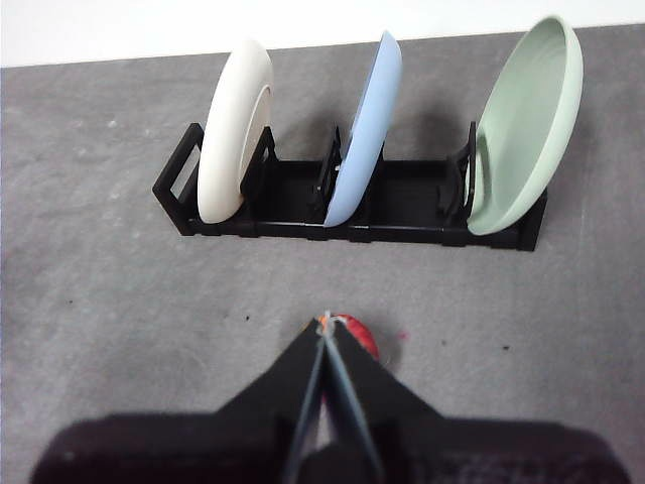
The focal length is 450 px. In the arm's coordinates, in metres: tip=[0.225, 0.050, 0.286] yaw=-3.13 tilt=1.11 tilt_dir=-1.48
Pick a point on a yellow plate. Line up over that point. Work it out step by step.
Yellow plate: pixel (235, 129)
Where the gripper would land: below the image
Gap right in the image ≈ -0.103 m
Gap up in the image ≈ 0.279 m
Image right, in the arm's axes = (cos(yaw), sin(yaw)) = (cos(-3.13), sin(-3.13)) = (-1.000, -0.012)
Image up, in the arm's axes = (-sin(yaw), cos(yaw)) = (0.012, -1.000)
Move = gap right · image right + gap up · image up = -0.103 · (-1.000, -0.012) + 0.279 · (0.012, -1.000) = (0.106, -0.278) m
Target = tip + move = (0.225, 0.050) + (0.106, -0.278) = (0.331, -0.228) m
Length of the move = √(0.106² + (-0.278)²) = 0.298 m
Lined up to begin with (within 0.02 m)? 0.298 ≥ 0.02, so no
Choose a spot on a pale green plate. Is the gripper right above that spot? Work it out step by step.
Pale green plate: pixel (526, 127)
Where the gripper would land: below the image
Gap right in the image ≈ 0.165 m
Gap up in the image ≈ 0.301 m
Image right, in the arm's axes = (cos(yaw), sin(yaw)) = (cos(-3.13), sin(-3.13)) = (-1.000, -0.012)
Image up, in the arm's axes = (-sin(yaw), cos(yaw)) = (0.012, -1.000)
Move = gap right · image right + gap up · image up = 0.165 · (-1.000, -0.012) + 0.301 · (0.012, -1.000) = (-0.161, -0.303) m
Target = tip + move = (0.225, 0.050) + (-0.161, -0.303) = (0.064, -0.253) m
Length of the move = √((-0.161)² + (-0.303)²) = 0.343 m
Lined up (within 0.02 m)? 0.343 ≥ 0.02, so no
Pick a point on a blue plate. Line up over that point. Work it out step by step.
Blue plate: pixel (363, 127)
Where the gripper would land: below the image
Gap right in the image ≈ 0.012 m
Gap up in the image ≈ 0.247 m
Image right, in the arm's axes = (cos(yaw), sin(yaw)) = (cos(-3.13), sin(-3.13)) = (-1.000, -0.012)
Image up, in the arm's axes = (-sin(yaw), cos(yaw)) = (0.012, -1.000)
Move = gap right · image right + gap up · image up = 0.012 · (-1.000, -0.012) + 0.247 · (0.012, -1.000) = (-0.009, -0.247) m
Target = tip + move = (0.225, 0.050) + (-0.009, -0.247) = (0.216, -0.197) m
Length of the move = √((-0.009)² + (-0.247)²) = 0.247 m
Lined up to begin with (within 0.02 m)? 0.247 ≥ 0.02, so no
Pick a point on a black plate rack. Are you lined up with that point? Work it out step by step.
Black plate rack: pixel (291, 202)
Where the gripper would land: below the image
Gap right in the image ≈ -0.086 m
Gap up in the image ≈ 0.337 m
Image right, in the arm's axes = (cos(yaw), sin(yaw)) = (cos(-3.13), sin(-3.13)) = (-1.000, -0.012)
Image up, in the arm's axes = (-sin(yaw), cos(yaw)) = (0.012, -1.000)
Move = gap right · image right + gap up · image up = -0.086 · (-1.000, -0.012) + 0.337 · (0.012, -1.000) = (0.090, -0.336) m
Target = tip + move = (0.225, 0.050) + (0.090, -0.336) = (0.315, -0.286) m
Length of the move = √(0.090² + (-0.336)²) = 0.348 m
Lined up (within 0.02 m)? 0.348 ≥ 0.02, so no
